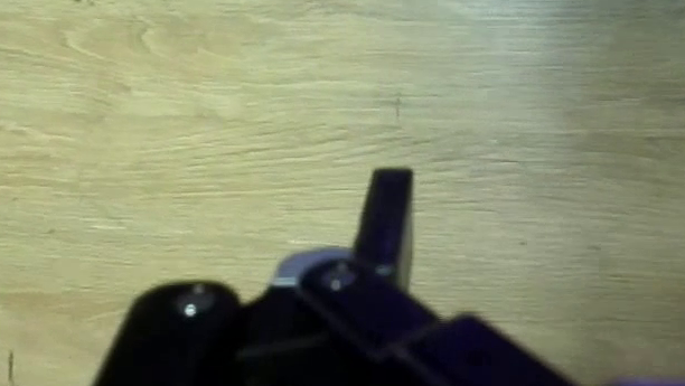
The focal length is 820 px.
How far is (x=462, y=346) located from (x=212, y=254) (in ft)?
1.324

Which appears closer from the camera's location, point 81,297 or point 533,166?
point 533,166

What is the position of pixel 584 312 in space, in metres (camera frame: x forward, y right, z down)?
(0.425, 0.127, 0.063)

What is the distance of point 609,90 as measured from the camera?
40.6 cm

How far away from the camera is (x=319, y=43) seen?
45.2 centimetres

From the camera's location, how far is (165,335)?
0.350 ft

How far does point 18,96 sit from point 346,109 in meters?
0.202

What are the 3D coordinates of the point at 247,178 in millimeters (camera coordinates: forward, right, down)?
(475, -52, -9)

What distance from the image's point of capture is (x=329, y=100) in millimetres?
454

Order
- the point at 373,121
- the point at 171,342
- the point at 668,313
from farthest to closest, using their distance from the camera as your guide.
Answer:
1. the point at 373,121
2. the point at 668,313
3. the point at 171,342

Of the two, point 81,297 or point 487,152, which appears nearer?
point 487,152

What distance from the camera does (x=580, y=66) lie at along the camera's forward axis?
409 millimetres

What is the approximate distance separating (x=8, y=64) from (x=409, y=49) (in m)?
0.243

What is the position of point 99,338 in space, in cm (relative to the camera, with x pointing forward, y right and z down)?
(51.8, -14.0, 8.4)

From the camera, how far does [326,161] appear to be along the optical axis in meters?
0.460

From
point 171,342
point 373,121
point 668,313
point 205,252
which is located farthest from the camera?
point 205,252

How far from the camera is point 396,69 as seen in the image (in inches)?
17.33

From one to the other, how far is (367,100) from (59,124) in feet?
0.615

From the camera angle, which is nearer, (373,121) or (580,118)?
(580,118)

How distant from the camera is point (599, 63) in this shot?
0.406 meters

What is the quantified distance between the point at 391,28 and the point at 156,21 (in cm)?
13.8

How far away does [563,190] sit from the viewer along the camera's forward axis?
0.420 metres

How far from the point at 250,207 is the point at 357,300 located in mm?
368
